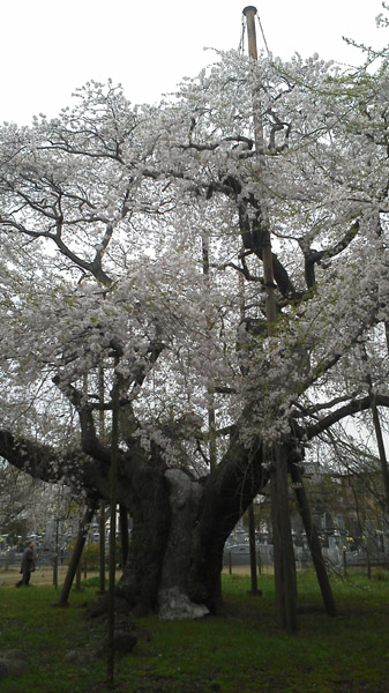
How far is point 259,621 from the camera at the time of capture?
28.3ft

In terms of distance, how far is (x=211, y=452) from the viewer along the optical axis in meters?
10.0

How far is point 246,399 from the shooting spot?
8078 millimetres

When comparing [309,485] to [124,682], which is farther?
[309,485]

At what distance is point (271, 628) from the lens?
314 inches

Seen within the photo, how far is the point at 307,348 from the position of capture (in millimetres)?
7117

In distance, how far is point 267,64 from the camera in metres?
9.57

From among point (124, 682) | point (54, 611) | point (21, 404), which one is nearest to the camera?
point (124, 682)

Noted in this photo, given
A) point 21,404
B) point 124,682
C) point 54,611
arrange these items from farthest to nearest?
point 54,611 > point 21,404 > point 124,682

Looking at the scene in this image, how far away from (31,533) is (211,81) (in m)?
27.1

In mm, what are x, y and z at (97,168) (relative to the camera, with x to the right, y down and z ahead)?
(-1944, -3576, 11164)

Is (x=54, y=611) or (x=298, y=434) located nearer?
(x=298, y=434)

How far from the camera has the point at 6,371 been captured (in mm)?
7445

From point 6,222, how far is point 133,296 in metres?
5.08

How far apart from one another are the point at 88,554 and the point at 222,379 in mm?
15924

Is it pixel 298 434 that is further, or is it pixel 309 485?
pixel 309 485

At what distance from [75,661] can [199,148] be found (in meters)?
7.39

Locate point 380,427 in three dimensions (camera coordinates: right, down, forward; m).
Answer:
(2.51, 1.10, 7.52)

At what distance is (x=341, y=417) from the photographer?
26.5 ft

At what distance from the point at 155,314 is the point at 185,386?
4.80ft

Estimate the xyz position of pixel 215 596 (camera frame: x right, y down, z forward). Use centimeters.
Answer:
(36, 429, 955)

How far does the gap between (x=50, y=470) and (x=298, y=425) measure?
4910 mm

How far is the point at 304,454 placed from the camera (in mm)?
8875
